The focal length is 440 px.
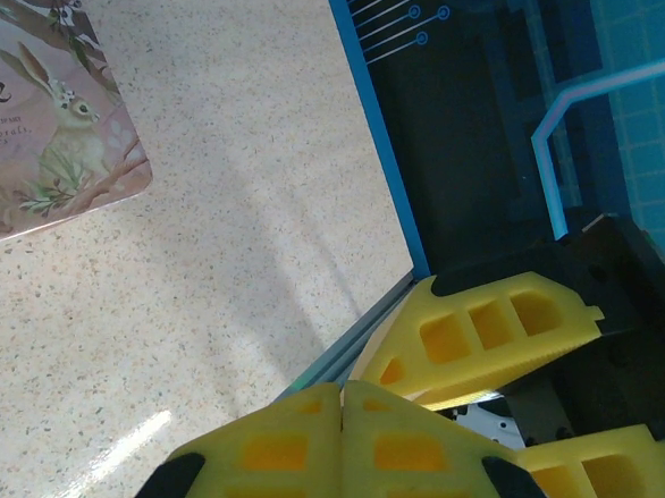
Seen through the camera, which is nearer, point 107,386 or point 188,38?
point 107,386

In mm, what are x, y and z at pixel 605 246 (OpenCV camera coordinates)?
(74, -1, 119)

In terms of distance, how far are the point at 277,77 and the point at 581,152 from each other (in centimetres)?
39.6

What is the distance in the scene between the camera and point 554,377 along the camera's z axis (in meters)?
0.13

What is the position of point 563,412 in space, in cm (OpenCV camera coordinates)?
(6.9, 4.9, 13.1)

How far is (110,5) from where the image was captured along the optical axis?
37.0 cm

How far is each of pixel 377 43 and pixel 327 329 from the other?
0.43 metres

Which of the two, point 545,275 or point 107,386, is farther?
point 107,386

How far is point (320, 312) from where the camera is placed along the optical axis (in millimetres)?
526

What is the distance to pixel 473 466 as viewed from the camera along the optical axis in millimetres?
60

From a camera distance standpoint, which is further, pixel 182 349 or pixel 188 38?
pixel 188 38

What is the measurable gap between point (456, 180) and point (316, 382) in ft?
1.21

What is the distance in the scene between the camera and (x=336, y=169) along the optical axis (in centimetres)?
58.0

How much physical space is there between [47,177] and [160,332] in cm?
17.0

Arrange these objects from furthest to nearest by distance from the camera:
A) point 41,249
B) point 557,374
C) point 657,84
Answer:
point 657,84, point 41,249, point 557,374

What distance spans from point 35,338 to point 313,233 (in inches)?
11.95

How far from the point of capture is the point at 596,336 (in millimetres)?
104

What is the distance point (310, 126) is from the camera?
21.64 inches

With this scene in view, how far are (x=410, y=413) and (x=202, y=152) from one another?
1.296ft

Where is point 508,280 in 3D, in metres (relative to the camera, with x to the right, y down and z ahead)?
(0.044, 0.008, 0.110)

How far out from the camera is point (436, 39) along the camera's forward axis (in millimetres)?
611

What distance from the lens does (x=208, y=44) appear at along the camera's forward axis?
1.453 feet

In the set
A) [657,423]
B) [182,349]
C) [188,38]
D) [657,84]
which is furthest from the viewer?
[657,84]
